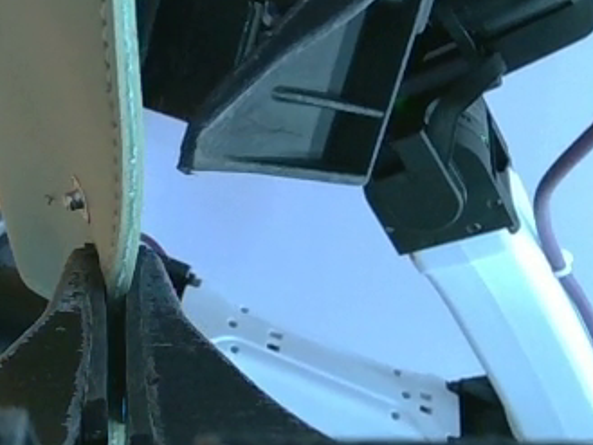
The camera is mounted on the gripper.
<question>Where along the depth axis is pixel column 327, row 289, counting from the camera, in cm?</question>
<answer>Estimated at 85 cm.</answer>
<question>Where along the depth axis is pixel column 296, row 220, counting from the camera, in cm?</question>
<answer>Estimated at 82 cm.</answer>
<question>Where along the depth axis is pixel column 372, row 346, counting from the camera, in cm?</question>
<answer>Estimated at 87 cm.</answer>
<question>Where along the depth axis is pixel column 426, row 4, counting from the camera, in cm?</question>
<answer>Estimated at 26 cm.</answer>
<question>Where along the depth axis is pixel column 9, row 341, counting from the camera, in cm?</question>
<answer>Estimated at 52 cm.</answer>
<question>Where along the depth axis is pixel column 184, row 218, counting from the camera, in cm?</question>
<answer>Estimated at 84 cm.</answer>
